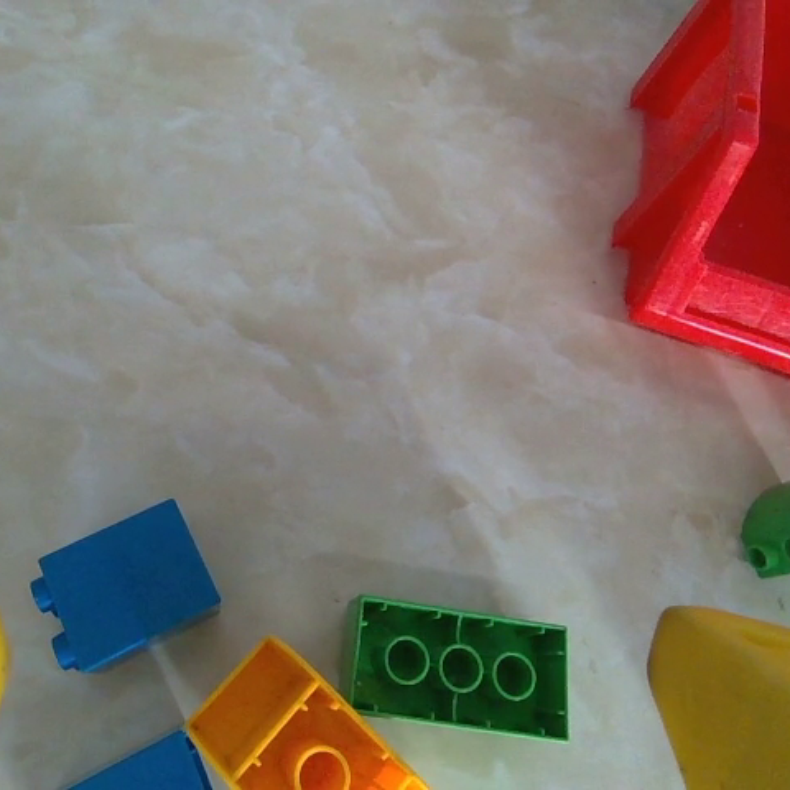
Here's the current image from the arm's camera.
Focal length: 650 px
Can you tell me if the hollow yellow-orange plastic brick seen at (277, 728) is right or left of the blue brick seen at (127, 585) in this shot?
A) left
B) right
B

Is the shallow red plastic tray seen at (738, 231) to the left or right of the hollow yellow-orange plastic brick seen at (277, 728) in the image?
A) right
B) left
A

In comparison to the hollow yellow-orange plastic brick seen at (277, 728), how is the shallow red plastic tray seen at (738, 231) placed relative to the camera: farther or closer?
A) farther
B) closer
A

